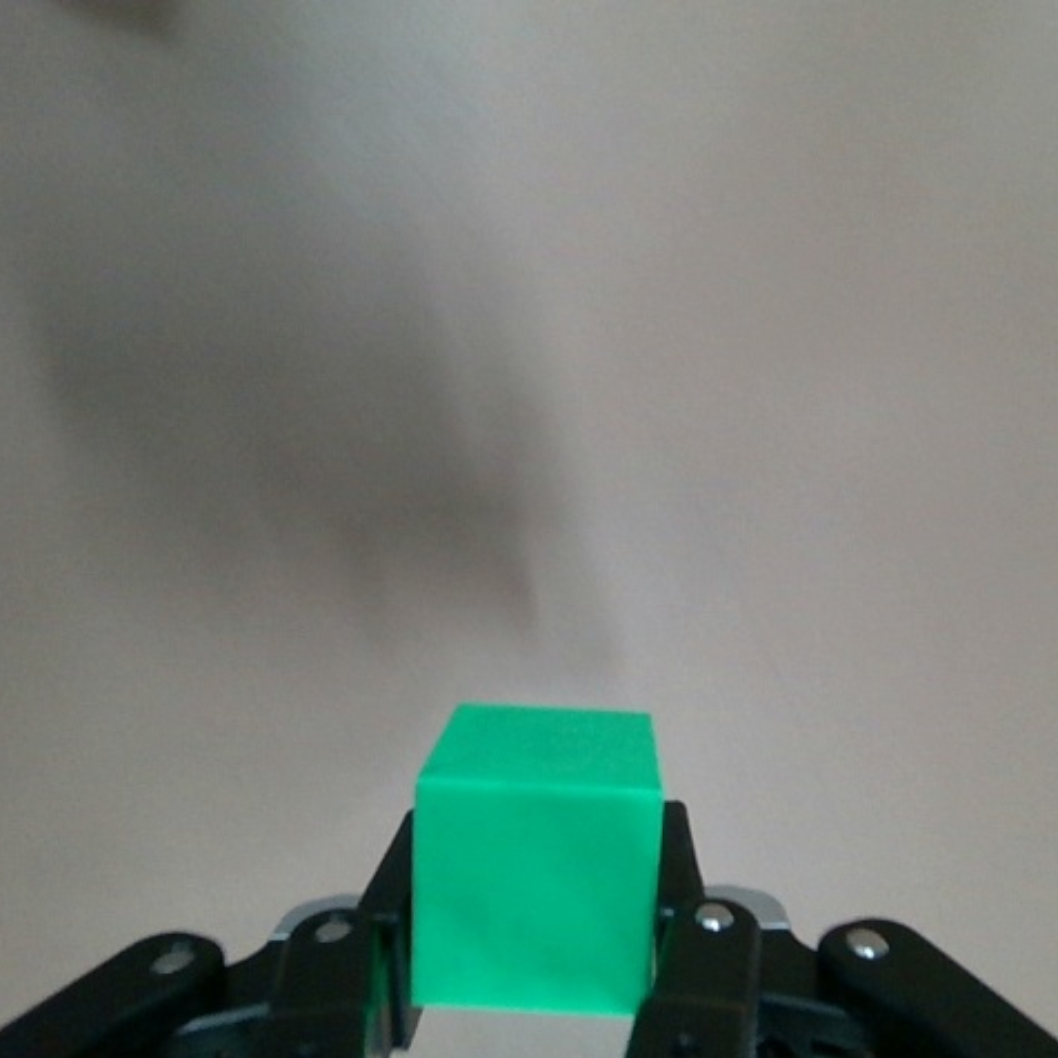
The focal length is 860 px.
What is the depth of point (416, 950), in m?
0.117
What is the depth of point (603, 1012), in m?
0.117
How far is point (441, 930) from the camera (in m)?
0.116
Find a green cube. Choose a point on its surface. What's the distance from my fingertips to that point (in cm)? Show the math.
Where the fingertips would meet: pixel (544, 850), depth ≈ 16.4 cm
Green cube: pixel (539, 810), depth ≈ 11.5 cm
Forward = object depth - fingertip depth = 11.5 - 16.4 = -4.9 cm
Right of the fingertips ≈ 0.2 cm
Down from the fingertips ≈ -2.3 cm
Distance = √(forward² + right² + down²) = √((-4.9)² + 0.2² + (-2.3)²) = 5.4 cm
